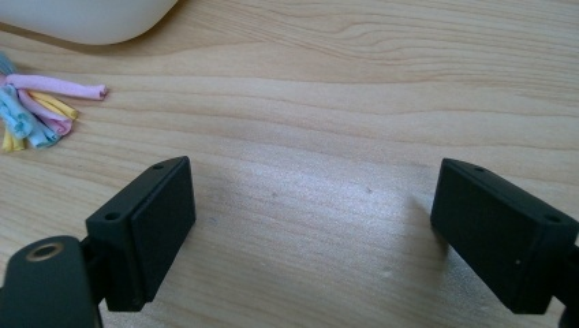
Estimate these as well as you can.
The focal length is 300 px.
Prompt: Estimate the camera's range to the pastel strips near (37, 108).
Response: The pastel strips near (37, 108) sits about 114mm away.

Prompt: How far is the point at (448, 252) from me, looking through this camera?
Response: I'd estimate 97mm.

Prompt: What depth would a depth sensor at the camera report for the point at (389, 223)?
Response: 101mm from the camera.

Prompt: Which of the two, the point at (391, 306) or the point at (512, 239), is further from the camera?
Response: The point at (391, 306), I'd say.

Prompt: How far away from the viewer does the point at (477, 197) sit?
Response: Depth: 73mm.

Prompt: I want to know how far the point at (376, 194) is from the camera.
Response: The depth is 106mm.

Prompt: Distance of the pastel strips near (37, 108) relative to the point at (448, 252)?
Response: About 158mm apart.

